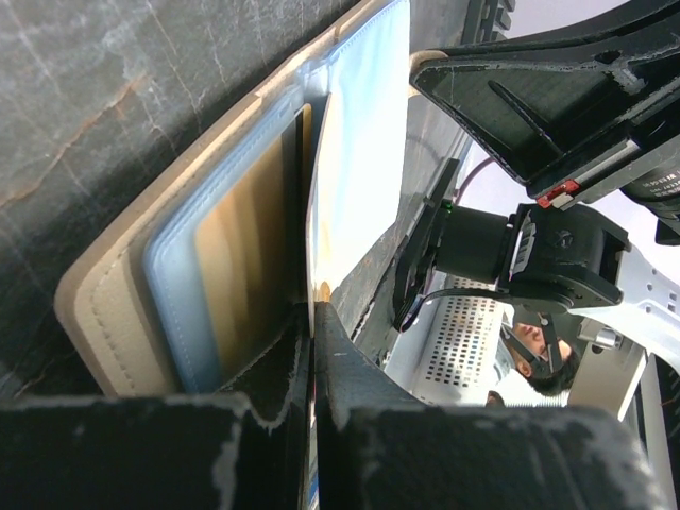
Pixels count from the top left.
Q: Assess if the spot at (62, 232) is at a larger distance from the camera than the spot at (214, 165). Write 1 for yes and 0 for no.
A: 0
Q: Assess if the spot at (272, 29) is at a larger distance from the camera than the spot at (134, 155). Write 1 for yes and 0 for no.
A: 1
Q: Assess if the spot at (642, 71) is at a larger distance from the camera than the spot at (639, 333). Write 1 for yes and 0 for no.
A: 0
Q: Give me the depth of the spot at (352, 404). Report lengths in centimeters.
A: 7.4cm
